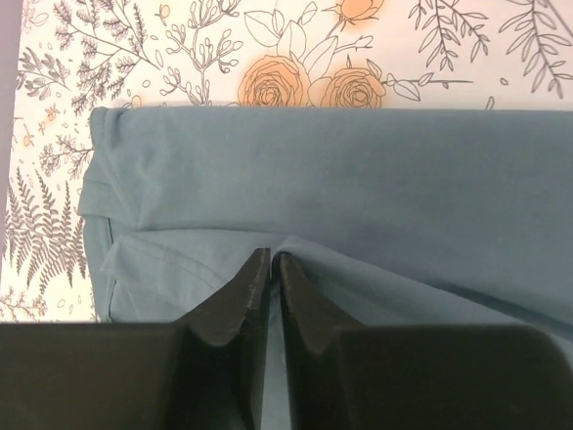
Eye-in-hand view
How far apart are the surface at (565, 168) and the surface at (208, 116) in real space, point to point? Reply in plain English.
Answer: Around 5.8 inches.
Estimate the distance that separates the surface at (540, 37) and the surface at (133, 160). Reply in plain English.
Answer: Close to 7.7 inches.
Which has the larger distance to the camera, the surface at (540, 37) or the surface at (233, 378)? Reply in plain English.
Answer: The surface at (540, 37).
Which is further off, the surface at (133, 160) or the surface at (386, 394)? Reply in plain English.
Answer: The surface at (133, 160) sits farther back.
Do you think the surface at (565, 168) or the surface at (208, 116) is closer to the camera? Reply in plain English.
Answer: Looks like the surface at (565, 168).
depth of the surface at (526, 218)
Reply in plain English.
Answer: Roughly 5.1 inches from the viewpoint.
